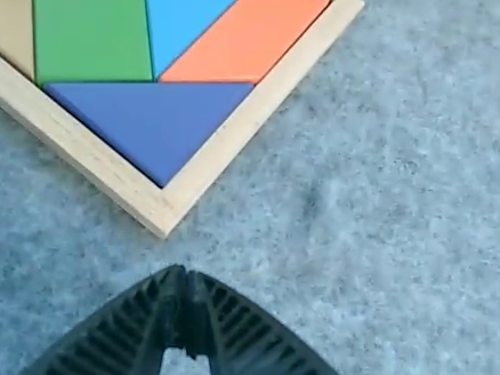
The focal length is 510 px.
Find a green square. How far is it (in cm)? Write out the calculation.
Position in the image: (89, 30)
Edge pixels: (34, 34), (146, 29)
Size in the image = sqrt((146 - 34)^2 + (34 - 29)^2) = 112 px
Actual size: about 3.5 cm
Distance = focal length * actual size / size in the image = 510 * 3.5 / 112 = 15.9 cm
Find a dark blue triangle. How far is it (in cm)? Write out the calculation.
Position in the image: (153, 120)
Edge pixels: (147, 176), (149, 83)
Size in the image = sqrt((149 - 147)^2 + (176 - 83)^2) = 93 px
Actual size: about 3.1 cm
Distance = focal length * actual size / size in the image = 510 * 3.1 / 93 = 17.0 cm
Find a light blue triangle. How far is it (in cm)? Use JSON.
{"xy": [180, 18], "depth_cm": 17.4}
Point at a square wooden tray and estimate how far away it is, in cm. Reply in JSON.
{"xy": [187, 197], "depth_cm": 15.6}
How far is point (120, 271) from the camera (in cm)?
15.3
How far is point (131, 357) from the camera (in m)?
0.095
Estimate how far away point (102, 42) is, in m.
0.165
